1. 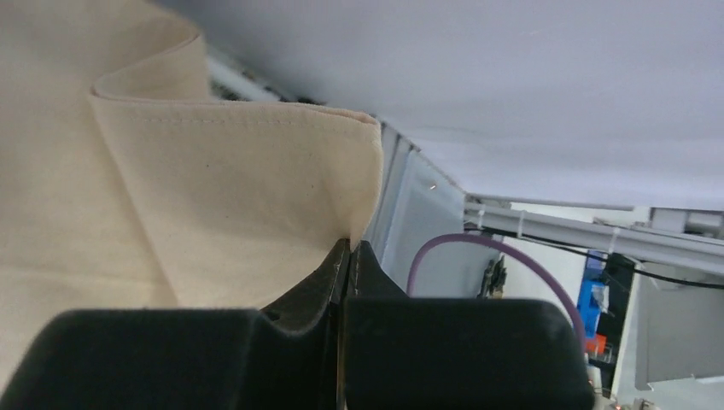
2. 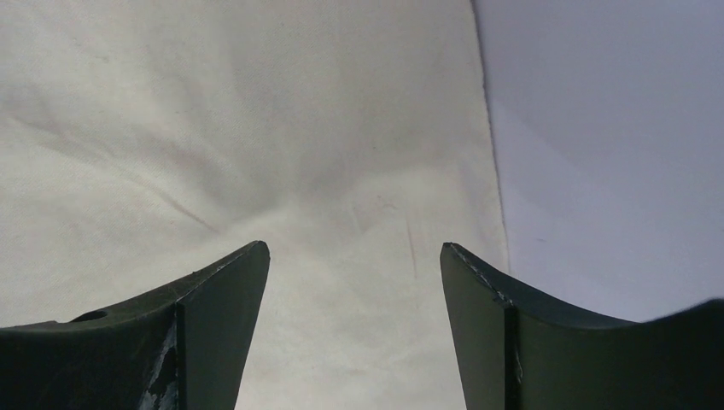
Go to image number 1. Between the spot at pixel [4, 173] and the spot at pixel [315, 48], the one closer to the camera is the spot at pixel [4, 173].
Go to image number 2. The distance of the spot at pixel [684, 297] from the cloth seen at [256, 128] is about 0.19 m.
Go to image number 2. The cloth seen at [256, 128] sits 0.16 m from the camera.
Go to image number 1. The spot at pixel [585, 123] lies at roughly 0.22 m from the camera.
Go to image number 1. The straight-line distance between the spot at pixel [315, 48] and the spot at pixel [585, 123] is 0.17 m.
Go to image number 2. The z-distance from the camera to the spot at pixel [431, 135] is 0.19 m.
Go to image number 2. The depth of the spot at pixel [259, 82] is 0.16 m.
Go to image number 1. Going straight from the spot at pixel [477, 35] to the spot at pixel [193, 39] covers 0.14 m.
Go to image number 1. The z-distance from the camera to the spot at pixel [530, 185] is 0.42 m.
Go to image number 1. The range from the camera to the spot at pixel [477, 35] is 0.16 m.
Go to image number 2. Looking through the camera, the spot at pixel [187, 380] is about 0.08 m away.
